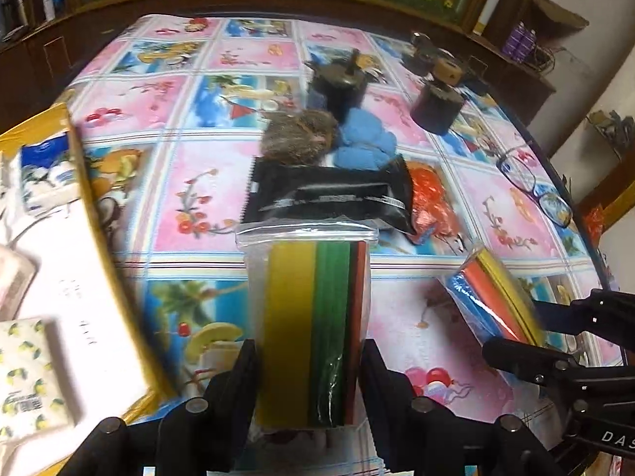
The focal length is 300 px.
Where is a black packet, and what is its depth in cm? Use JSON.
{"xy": [281, 191], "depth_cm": 20.6}
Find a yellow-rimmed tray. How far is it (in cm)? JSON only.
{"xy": [110, 368], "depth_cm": 15.3}
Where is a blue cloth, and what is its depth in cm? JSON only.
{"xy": [366, 146], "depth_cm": 24.8}
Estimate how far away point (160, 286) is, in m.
0.19
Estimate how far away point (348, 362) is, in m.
0.11
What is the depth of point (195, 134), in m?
0.26
